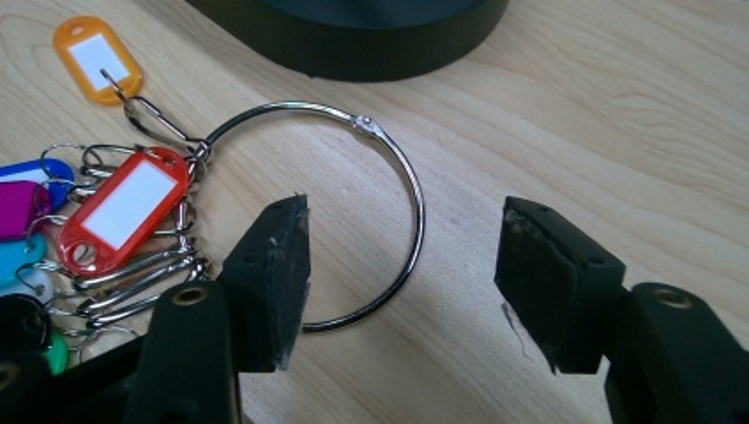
### Width of the red tag at pixel (108, 228) greater than 0.04 metres? Return a boolean.
False

### Who's closer to the camera, the orange tag at pixel (89, 48) or the red tag at pixel (108, 228)?
red tag

